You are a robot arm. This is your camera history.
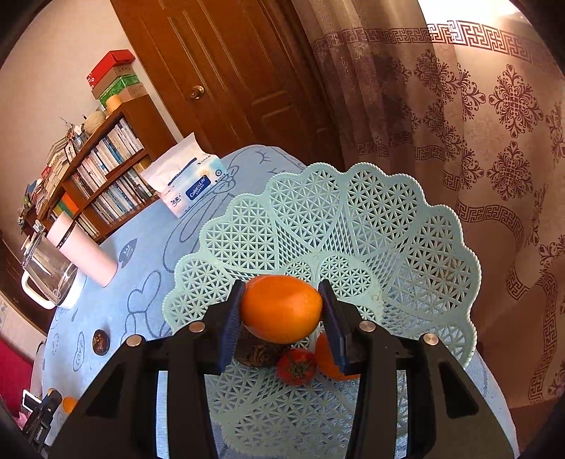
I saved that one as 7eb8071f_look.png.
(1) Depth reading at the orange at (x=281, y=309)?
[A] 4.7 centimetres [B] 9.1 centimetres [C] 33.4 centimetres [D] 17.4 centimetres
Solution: B
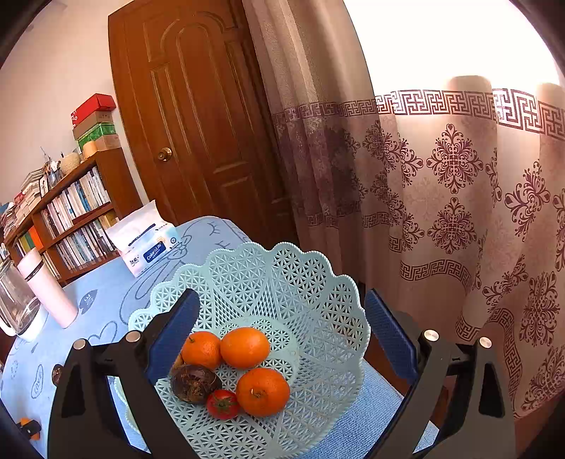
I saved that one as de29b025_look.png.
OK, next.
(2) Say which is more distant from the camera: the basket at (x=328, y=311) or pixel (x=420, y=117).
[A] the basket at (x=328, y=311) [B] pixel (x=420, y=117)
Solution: B
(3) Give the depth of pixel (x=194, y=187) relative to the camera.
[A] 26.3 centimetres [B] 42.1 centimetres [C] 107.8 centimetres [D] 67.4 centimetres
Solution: C
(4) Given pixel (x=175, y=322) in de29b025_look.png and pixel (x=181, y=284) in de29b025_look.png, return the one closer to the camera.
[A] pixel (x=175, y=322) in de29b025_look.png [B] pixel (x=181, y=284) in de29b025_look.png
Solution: A
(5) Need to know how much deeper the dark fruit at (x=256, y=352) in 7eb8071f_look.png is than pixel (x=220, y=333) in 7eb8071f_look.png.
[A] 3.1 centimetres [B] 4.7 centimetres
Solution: B
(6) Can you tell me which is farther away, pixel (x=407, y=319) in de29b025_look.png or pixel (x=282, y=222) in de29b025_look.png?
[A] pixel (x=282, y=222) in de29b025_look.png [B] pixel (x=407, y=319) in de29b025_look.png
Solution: A
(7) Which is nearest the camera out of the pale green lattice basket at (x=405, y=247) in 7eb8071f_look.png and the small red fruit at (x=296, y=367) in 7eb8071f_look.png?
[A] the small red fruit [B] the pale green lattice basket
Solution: A
